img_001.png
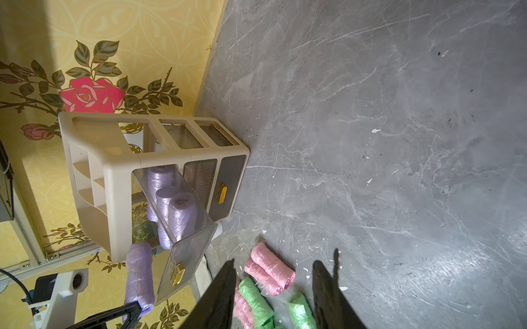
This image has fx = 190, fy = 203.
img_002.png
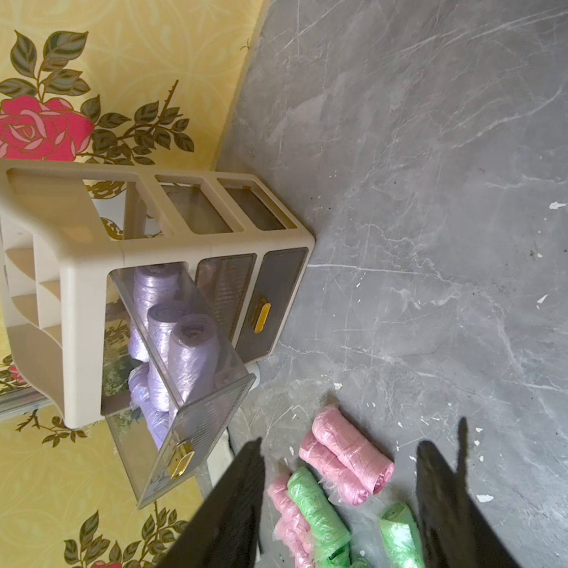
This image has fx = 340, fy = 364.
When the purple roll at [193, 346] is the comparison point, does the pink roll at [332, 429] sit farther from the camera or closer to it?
farther
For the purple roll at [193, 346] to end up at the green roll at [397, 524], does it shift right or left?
right
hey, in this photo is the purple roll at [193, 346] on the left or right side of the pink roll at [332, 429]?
left
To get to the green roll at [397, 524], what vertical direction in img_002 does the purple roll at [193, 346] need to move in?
down
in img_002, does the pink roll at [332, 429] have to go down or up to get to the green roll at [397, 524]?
down
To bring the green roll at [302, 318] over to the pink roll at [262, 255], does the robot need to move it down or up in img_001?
up
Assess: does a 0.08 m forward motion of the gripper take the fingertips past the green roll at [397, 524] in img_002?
no
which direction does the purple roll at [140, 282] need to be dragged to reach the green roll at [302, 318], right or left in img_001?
right
